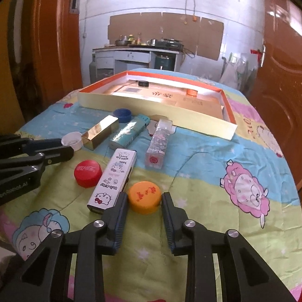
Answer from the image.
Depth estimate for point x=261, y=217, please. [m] approx. 0.114 metres
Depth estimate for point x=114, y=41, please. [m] approx. 1.848 metres
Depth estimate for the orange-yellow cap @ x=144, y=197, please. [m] approx. 0.117 metres
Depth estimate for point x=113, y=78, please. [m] approx. 0.355 metres
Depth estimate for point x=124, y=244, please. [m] approx. 0.095 metres
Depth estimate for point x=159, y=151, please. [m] approx. 0.152 metres
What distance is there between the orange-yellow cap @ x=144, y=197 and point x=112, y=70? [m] approx. 2.151 metres
